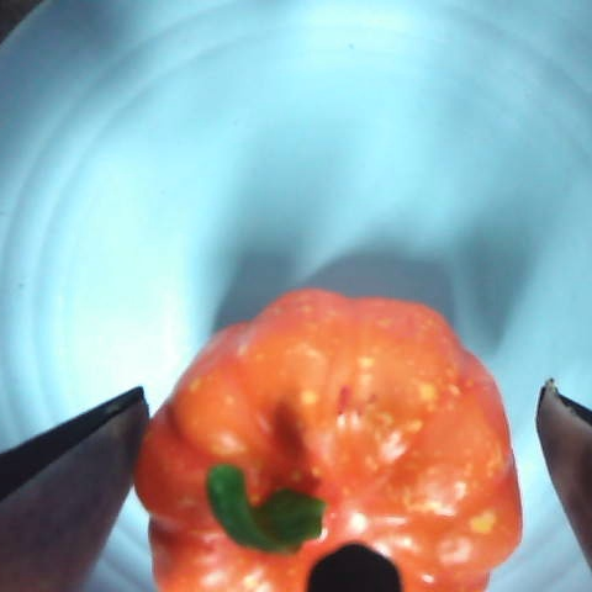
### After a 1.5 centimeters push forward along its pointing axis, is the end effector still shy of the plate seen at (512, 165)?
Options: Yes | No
Yes

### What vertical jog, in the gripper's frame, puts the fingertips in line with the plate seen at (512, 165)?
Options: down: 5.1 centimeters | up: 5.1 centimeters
up: 5.1 centimeters

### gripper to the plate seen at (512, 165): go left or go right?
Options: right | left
right

